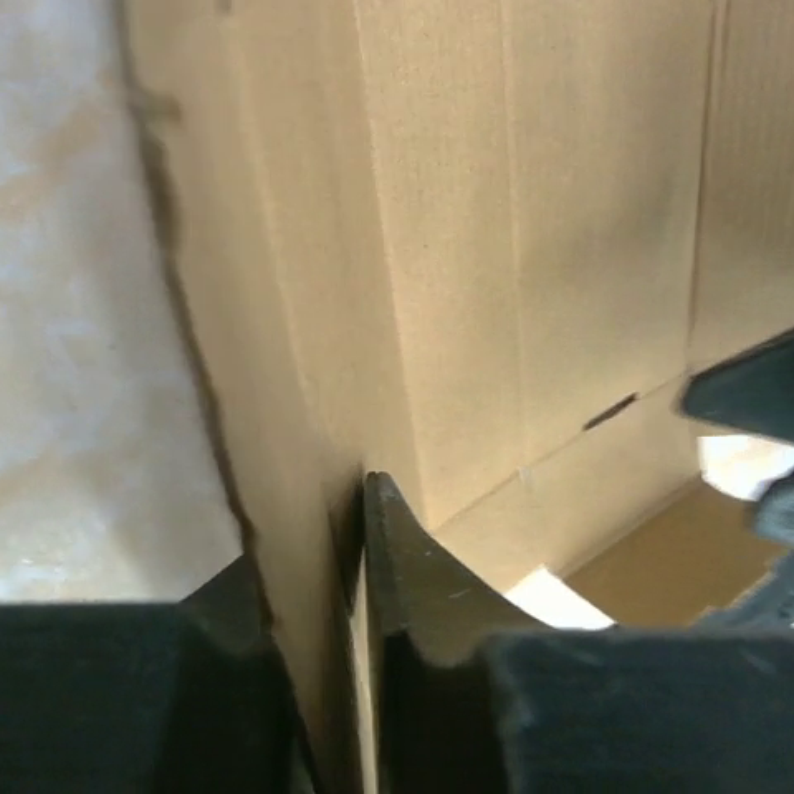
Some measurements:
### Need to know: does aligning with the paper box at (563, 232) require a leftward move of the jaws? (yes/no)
no

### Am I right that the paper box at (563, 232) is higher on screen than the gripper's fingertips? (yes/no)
yes

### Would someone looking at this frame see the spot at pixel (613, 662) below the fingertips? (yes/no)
yes

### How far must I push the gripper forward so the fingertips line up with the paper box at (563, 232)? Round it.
about 5 inches

